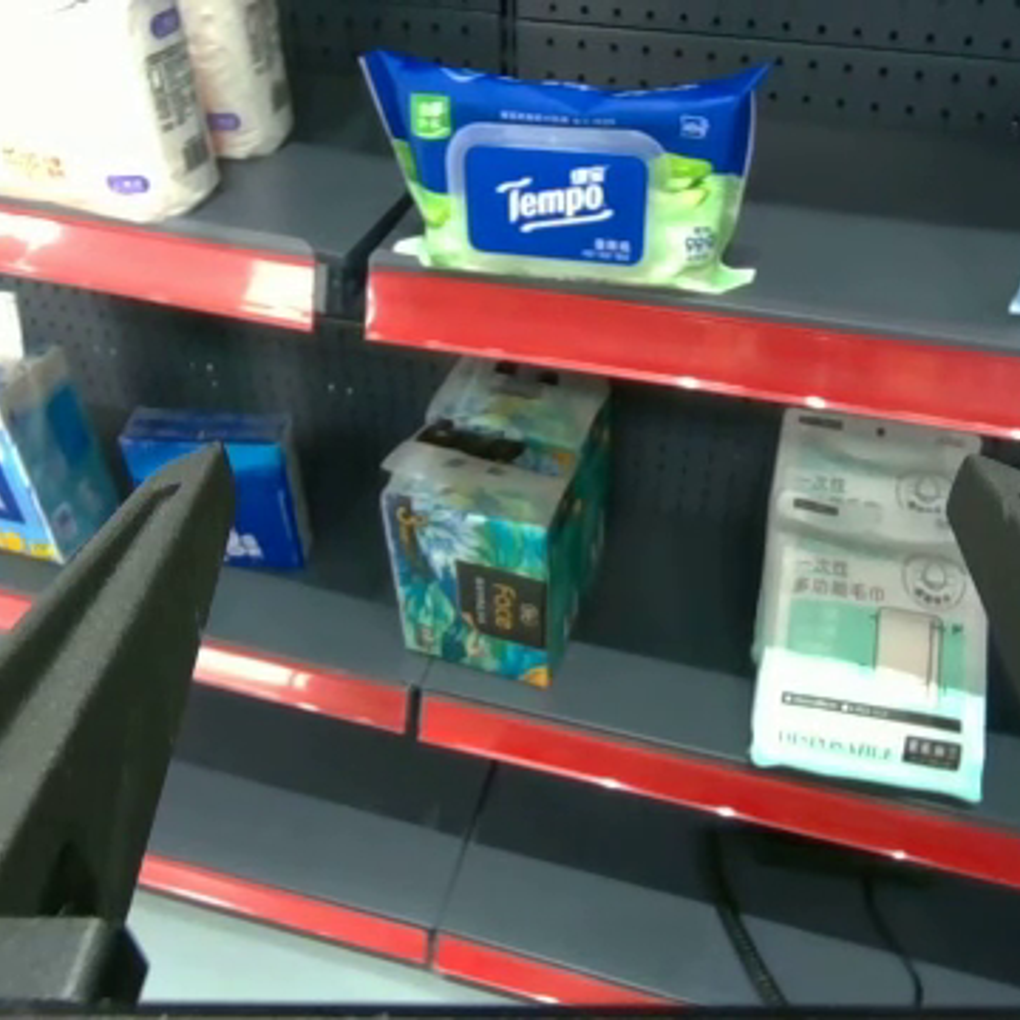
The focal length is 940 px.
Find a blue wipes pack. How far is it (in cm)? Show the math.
Pixel: (576, 182)
Edge pixels: (401, 165), (744, 180)
Apparent span = √((744 - 401)² + (180 - 165)²) = 343 px
Real span ≈ 17.9 cm
Depth = focal length · real span / apparent span = 940 · 17.9 / 343 = 49.1 cm
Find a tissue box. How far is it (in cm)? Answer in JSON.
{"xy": [483, 514], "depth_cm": 67.6}
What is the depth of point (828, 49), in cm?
65.4
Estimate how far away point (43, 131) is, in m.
0.53
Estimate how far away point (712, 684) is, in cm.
79.4
